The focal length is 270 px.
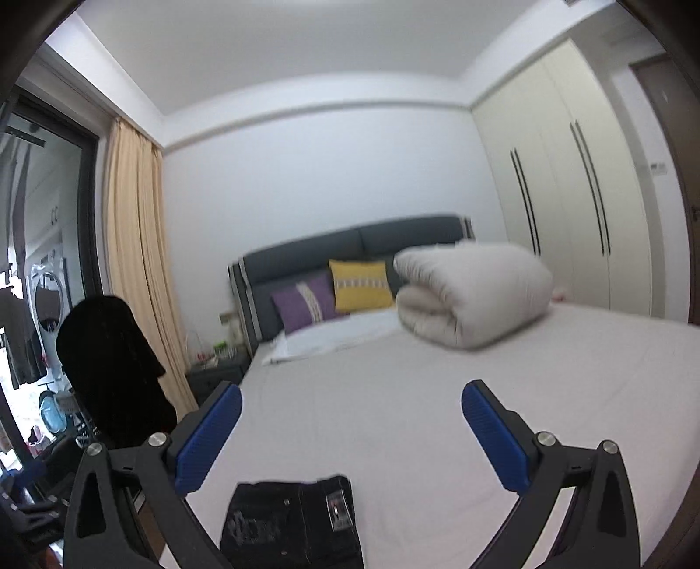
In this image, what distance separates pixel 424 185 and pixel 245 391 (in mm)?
2071

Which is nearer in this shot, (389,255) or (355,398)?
(355,398)

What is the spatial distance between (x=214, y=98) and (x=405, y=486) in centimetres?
291.9

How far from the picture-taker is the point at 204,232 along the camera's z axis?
1896 mm

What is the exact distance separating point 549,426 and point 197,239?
2.36 m

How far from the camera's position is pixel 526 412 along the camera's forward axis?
1.741 ft

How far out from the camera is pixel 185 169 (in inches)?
70.53

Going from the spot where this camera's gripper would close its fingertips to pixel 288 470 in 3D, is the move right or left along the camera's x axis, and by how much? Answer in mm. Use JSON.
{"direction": "left", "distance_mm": 152}

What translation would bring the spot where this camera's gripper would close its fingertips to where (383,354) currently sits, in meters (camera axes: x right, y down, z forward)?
(0.151, 0.198, 1.123)

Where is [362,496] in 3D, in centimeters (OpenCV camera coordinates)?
(2.3, 37.8, 43.4)

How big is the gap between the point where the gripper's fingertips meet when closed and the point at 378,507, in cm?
43.7

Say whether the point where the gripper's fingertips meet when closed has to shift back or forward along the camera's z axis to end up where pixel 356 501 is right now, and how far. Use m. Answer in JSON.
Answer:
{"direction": "forward", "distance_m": 0.295}

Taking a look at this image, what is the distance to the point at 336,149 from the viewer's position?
1.99 meters

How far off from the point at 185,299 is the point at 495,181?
10.002ft

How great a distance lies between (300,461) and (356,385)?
42.7cm

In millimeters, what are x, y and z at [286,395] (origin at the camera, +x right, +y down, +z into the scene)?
(-254, 360, 1016)

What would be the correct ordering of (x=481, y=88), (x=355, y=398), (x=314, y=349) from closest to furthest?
(x=355, y=398)
(x=314, y=349)
(x=481, y=88)

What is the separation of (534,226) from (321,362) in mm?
2113

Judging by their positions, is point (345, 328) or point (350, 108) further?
point (350, 108)

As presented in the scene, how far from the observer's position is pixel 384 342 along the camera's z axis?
140.7cm

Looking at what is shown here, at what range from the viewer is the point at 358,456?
57.3cm

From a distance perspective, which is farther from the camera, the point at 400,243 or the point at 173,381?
the point at 400,243

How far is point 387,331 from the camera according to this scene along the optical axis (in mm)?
1508

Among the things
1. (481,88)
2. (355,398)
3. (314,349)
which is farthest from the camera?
(481,88)

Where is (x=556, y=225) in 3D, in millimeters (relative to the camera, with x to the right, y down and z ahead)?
(1686, -646, 1673)

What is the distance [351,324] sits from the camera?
1.61m

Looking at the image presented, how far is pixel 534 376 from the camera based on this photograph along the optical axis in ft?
2.19
